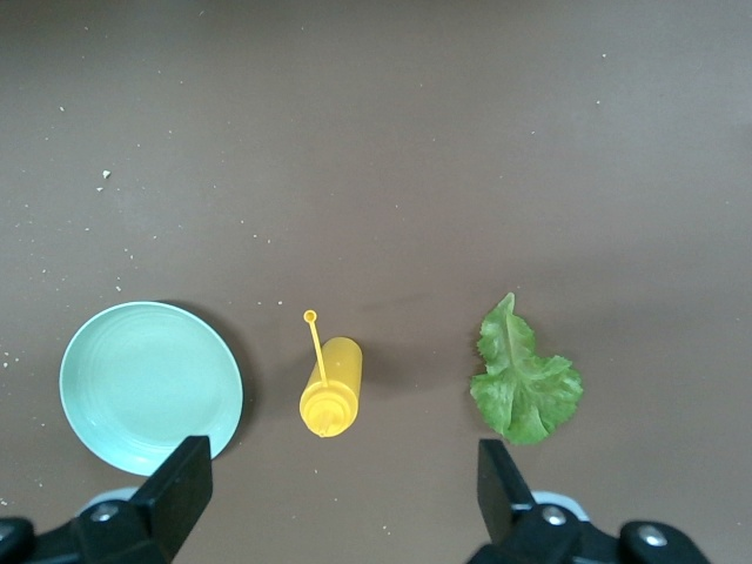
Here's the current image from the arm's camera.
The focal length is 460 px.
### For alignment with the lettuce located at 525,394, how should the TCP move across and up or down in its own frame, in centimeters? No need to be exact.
18 right, then 10 down

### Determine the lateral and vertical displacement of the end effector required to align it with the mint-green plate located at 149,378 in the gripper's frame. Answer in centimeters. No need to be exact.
24 left, then 9 down

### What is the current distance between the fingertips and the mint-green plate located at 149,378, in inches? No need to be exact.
17

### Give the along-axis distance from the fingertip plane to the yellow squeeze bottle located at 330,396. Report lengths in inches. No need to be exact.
7

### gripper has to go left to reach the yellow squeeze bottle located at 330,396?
yes

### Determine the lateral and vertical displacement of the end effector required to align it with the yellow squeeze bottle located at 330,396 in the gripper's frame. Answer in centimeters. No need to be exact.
3 left, then 5 down

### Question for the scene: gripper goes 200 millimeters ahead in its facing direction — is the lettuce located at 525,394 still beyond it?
yes

